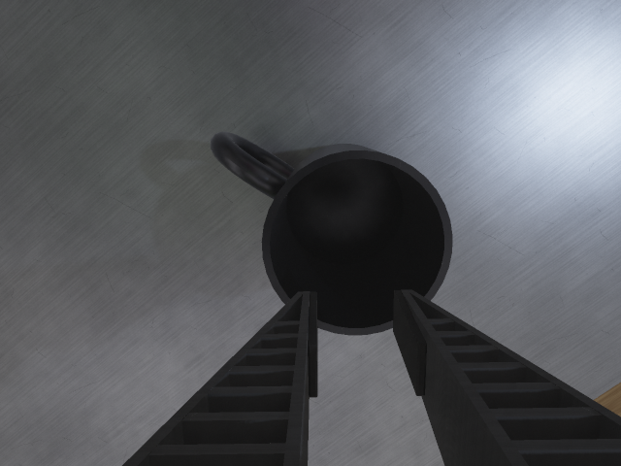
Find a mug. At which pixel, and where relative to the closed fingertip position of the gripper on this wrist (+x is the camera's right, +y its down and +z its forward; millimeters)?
(345,229), offset (5, -27, 109)

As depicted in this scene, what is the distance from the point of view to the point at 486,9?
234 millimetres

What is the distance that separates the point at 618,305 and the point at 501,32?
0.170 m

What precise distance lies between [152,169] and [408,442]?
0.744 ft

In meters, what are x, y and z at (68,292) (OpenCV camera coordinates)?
(-0.143, 0.035, 0.272)

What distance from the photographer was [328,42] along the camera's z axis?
9.41 inches

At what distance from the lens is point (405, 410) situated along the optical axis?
0.933 ft

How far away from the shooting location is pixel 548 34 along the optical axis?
0.236 meters

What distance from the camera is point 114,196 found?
25.9cm

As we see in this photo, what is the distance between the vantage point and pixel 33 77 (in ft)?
0.807

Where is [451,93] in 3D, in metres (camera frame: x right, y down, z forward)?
(0.075, -0.074, 0.243)

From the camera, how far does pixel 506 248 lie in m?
0.261

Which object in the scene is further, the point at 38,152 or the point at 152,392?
the point at 152,392

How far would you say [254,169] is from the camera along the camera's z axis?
17.5 centimetres

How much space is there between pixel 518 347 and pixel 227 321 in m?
0.175

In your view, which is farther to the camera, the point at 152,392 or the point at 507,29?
the point at 152,392

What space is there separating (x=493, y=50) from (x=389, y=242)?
0.114m
